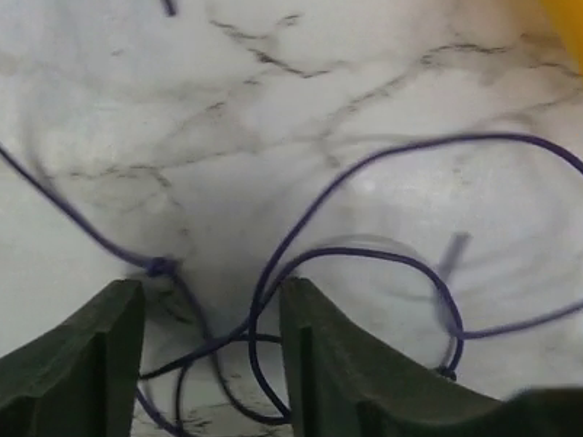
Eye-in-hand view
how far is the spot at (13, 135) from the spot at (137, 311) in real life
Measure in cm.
5.3
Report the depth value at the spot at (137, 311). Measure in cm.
14.3
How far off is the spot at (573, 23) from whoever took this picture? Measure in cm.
10.5
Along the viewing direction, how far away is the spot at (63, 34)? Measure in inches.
4.9
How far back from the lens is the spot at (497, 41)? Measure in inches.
5.3
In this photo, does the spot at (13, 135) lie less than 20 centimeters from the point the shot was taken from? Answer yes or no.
yes
